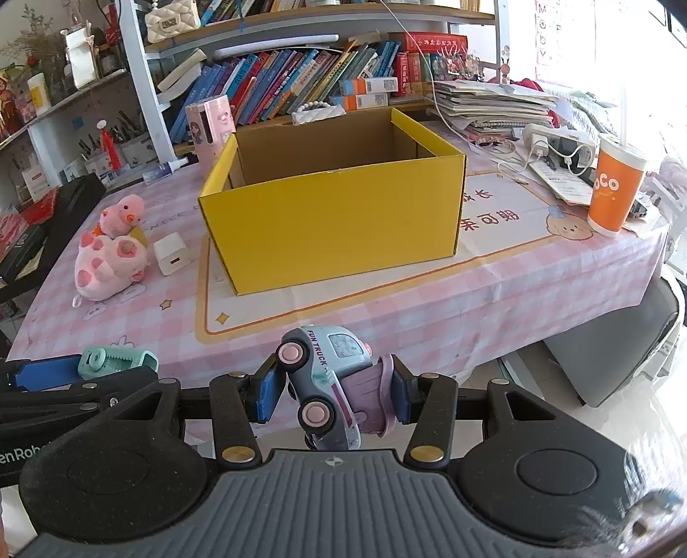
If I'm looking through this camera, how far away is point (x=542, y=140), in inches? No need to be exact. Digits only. 19
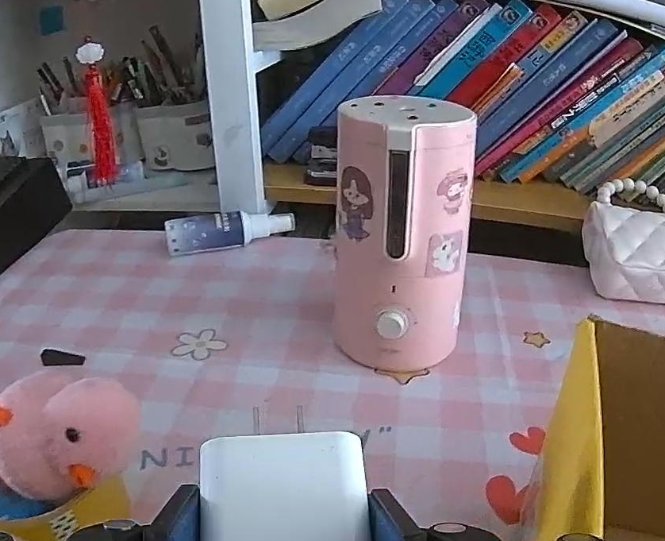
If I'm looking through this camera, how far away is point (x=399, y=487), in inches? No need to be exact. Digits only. 11
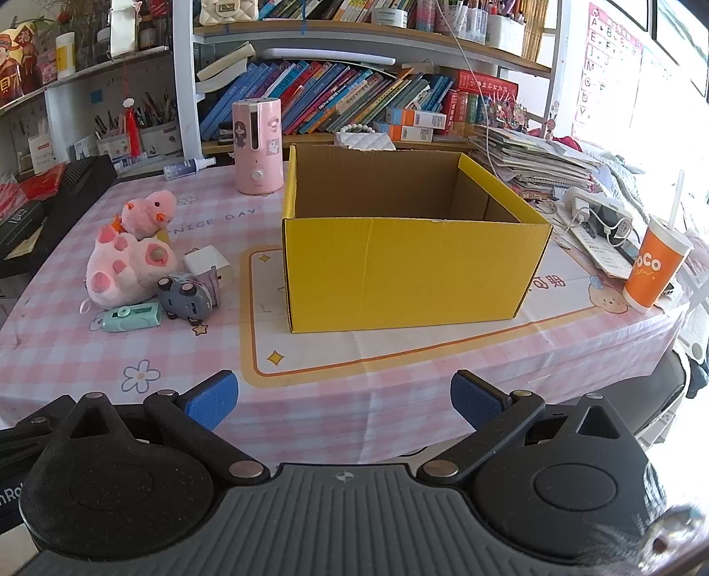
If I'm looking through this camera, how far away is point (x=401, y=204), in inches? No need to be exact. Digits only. 18
